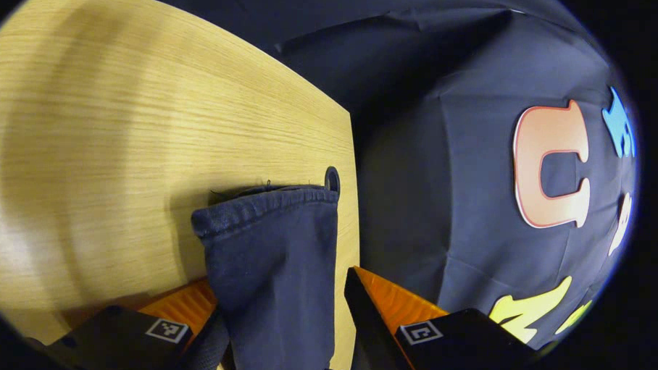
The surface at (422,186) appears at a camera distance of 38.8 cm.
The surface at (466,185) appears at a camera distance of 35.9 cm.
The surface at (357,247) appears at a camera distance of 41.9 cm.
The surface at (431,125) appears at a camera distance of 37.5 cm.
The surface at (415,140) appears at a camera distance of 38.8 cm.
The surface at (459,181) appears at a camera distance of 36.4 cm.
